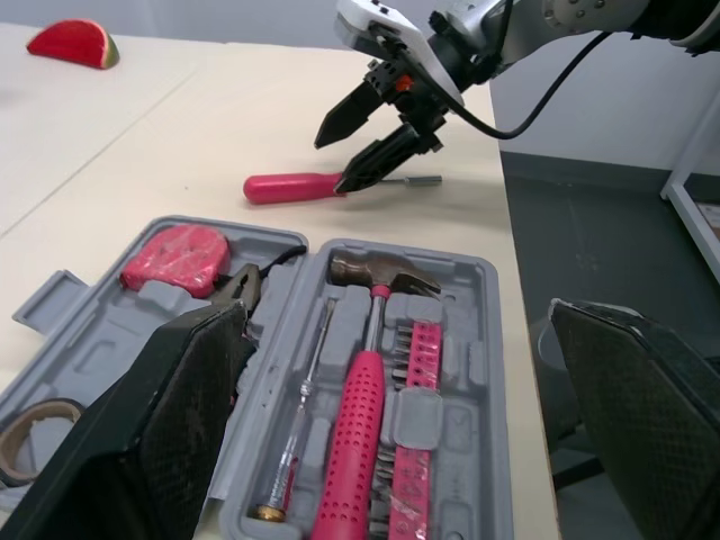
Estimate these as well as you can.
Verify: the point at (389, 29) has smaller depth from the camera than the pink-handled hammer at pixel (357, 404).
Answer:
No.
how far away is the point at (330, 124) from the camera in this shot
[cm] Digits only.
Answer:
37.4
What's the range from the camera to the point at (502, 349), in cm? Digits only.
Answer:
24.4
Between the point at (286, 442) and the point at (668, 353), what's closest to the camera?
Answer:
point at (668, 353)
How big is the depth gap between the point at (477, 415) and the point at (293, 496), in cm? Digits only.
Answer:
3.2
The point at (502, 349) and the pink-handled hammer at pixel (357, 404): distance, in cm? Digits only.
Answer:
8.6
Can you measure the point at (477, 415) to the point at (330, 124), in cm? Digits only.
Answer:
26.0
